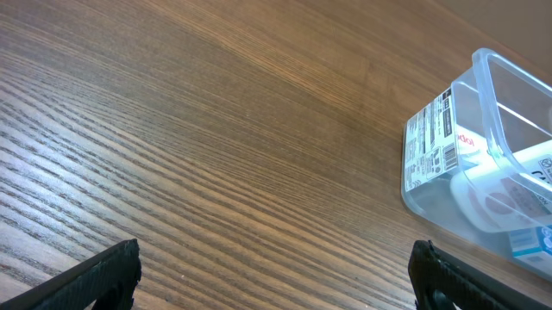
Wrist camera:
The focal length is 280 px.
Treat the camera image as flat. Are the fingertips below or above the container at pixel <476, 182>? below
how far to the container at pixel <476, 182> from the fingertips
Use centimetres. approx 17.8 centimetres
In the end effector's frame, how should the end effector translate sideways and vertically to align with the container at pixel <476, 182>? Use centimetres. 14.3 centimetres right and 3.3 centimetres down
